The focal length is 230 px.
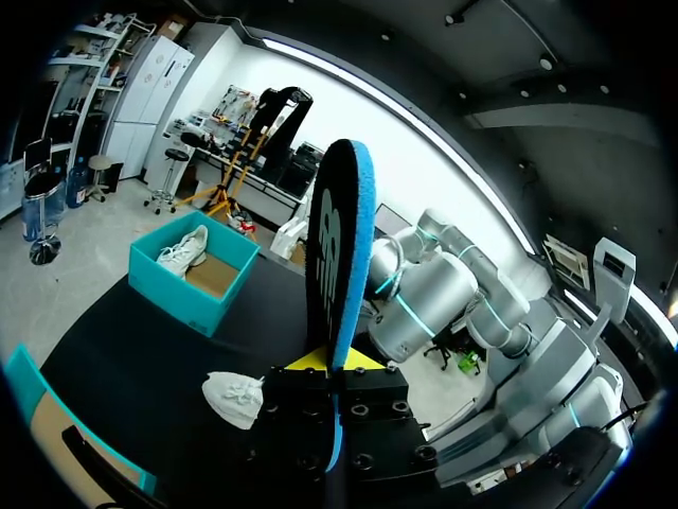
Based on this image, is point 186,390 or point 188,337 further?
point 188,337

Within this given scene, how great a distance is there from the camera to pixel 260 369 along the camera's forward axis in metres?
0.517

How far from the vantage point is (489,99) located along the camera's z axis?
165.2 cm

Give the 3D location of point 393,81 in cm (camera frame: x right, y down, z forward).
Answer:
(73.5, -233.0, 216.3)

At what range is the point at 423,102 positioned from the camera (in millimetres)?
2277

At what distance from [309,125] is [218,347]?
3.023 metres

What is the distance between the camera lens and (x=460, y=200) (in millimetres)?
3216

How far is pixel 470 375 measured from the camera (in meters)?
2.893

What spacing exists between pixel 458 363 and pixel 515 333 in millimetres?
3337

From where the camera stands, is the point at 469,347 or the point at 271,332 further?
the point at 469,347

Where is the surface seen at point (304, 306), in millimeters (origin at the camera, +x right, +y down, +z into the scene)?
(-132, 190, 889)

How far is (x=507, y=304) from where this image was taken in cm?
43.7

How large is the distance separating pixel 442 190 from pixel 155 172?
4239mm

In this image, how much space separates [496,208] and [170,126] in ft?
18.011

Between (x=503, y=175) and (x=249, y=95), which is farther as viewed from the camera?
(x=503, y=175)

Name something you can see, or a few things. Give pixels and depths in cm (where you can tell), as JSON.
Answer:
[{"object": "white shoe", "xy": [235, 395], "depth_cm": 33.1}, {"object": "blue insole", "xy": [339, 265]}]

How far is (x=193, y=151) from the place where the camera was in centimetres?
209.6

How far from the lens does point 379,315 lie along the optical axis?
1.186ft
